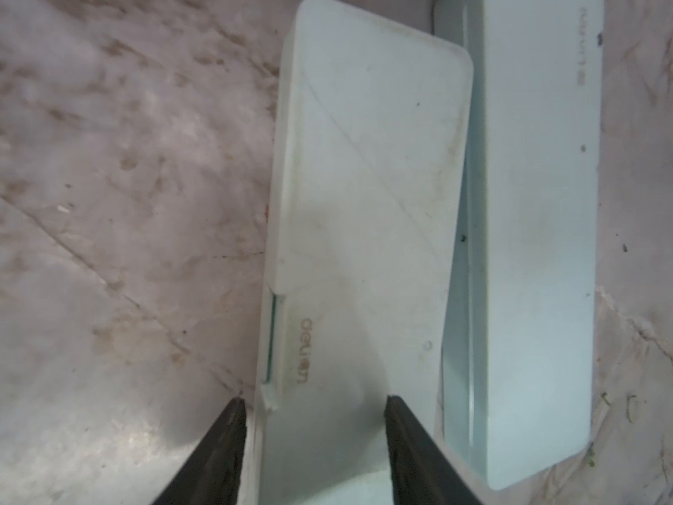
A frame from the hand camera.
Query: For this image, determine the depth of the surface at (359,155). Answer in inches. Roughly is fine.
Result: That's 3 inches.
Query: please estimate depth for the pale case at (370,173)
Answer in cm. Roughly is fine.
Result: Approximately 9 centimeters.
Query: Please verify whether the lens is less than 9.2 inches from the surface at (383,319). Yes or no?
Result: yes
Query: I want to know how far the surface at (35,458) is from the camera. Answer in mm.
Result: Its depth is about 83 millimeters.
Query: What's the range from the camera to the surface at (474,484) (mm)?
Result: Maybe 157 millimeters.
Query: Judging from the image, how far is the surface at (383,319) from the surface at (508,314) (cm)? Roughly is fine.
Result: Best guess: 6 centimeters.
